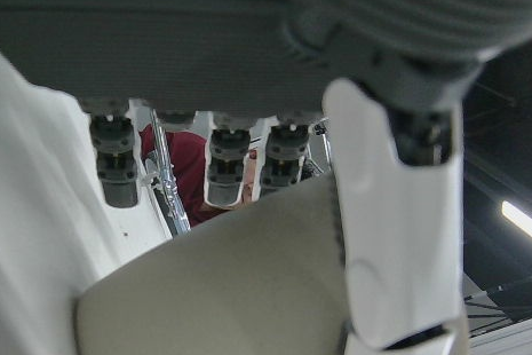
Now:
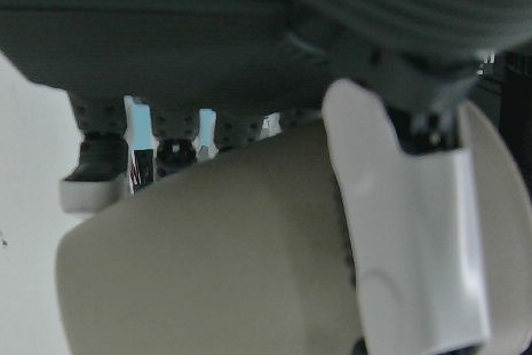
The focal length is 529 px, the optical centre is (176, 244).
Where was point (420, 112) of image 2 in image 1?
on the gripper
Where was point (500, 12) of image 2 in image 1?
on the gripper
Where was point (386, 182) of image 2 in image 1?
moved
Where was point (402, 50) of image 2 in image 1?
on the gripper
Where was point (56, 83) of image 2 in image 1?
on the gripper
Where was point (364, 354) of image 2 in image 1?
on the gripper
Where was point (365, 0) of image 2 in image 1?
on the gripper
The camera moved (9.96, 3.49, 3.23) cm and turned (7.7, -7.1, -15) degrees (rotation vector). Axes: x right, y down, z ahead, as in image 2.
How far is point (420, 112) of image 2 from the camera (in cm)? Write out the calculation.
In image 1: it moves with the camera, so can't triangulate
Depth ≈ 7.6 cm
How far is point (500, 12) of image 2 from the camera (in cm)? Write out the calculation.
In image 1: it moves with the camera, so can't triangulate
Depth ≈ 6.2 cm
